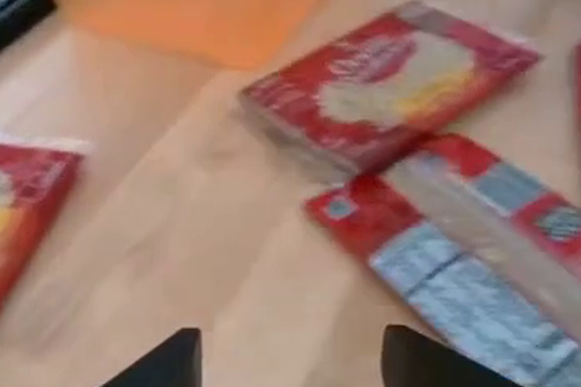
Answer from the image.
Q1. quick check: the label-side bag at (544,300) left or right of the tool tip
A1. right

Q2. Given the gripper's current pointing direction, how far ahead of the fingertips is the label-side bag at (544,300)? (in centimeters) No need to be exact. Digits only.
A2. 12

